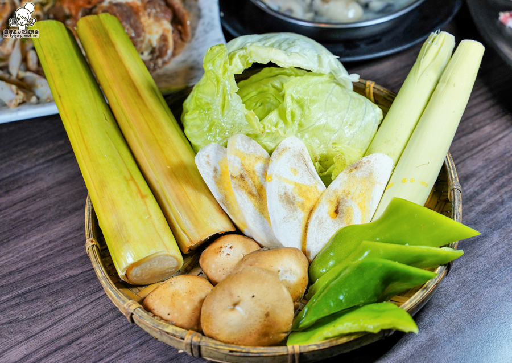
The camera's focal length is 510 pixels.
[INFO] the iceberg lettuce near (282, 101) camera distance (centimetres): 32.9
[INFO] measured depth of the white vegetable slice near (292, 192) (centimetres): 28.4
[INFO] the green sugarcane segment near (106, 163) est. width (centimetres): 3.1
